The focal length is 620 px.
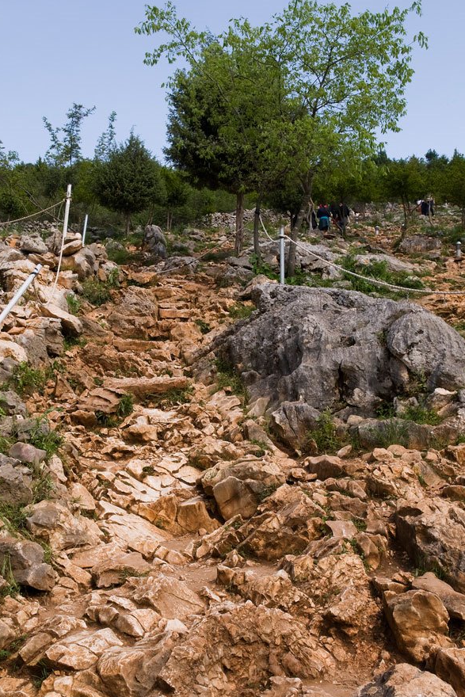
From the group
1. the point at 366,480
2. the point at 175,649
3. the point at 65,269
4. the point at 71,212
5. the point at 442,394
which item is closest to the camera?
the point at 175,649

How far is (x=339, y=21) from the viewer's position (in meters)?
12.7

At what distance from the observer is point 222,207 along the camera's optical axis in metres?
36.6

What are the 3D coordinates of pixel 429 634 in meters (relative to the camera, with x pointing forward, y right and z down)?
(3.81, 1.23, 1.79)

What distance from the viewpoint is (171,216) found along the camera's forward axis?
1233 inches

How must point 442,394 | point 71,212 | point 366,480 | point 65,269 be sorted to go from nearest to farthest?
point 366,480
point 442,394
point 65,269
point 71,212

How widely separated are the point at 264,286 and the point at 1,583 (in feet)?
23.8

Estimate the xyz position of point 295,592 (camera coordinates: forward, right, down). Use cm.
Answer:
(432, 45, 172)

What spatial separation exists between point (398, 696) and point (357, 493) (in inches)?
108

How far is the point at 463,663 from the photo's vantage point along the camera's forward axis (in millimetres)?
3388

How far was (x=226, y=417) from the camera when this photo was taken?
7.74 metres

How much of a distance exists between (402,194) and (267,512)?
22029mm

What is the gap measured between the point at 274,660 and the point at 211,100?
14439 mm

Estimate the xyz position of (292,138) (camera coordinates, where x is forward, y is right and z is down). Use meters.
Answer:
(13.23, 1.28, -4.46)

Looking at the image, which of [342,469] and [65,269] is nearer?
[342,469]

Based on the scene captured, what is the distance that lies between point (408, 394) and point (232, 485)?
8.57ft

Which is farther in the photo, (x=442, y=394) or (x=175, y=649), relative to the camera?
(x=442, y=394)

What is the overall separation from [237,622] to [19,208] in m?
27.9

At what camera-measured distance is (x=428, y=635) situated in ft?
12.5

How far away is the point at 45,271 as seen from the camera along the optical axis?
1148 centimetres

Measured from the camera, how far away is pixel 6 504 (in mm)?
4826

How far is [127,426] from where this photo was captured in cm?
743

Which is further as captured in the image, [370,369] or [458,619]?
[370,369]
